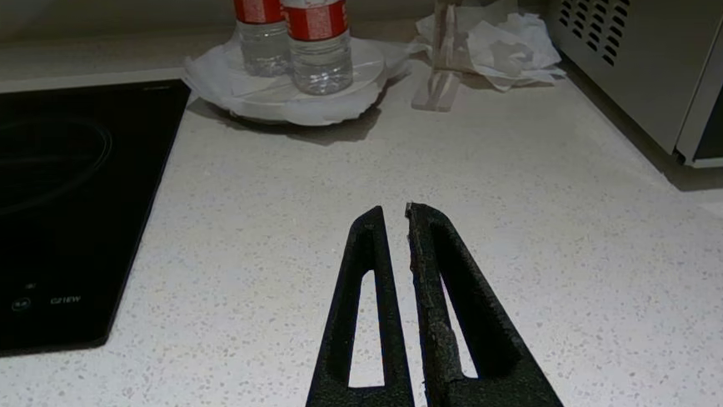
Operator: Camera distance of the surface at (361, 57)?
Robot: It's roughly 605 mm from the lens.
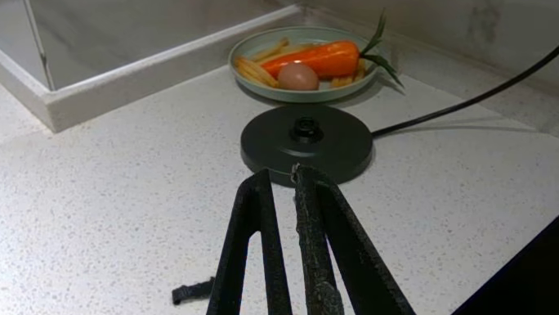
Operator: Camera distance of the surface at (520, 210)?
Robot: It's roughly 473 mm from the lens.
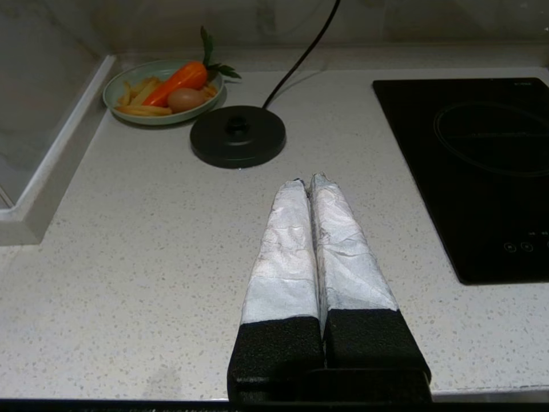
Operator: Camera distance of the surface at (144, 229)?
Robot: It's roughly 424 mm from the lens.
